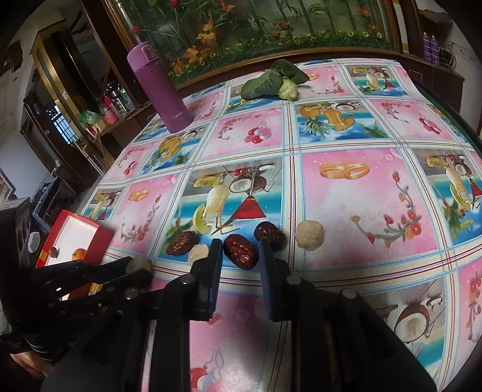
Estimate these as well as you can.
[request] Is it untrue that the tall purple flask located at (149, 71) is not left of the wrinkled red date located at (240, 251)?
[reply] Yes.
[request] To help someone find the tall purple flask, should I tell them to look right of the wrinkled red date in the image?
[reply] No.
[request] Sorting items by how far they are from the camera, closest first, does the wrinkled red date come after the tall purple flask?
[reply] No.
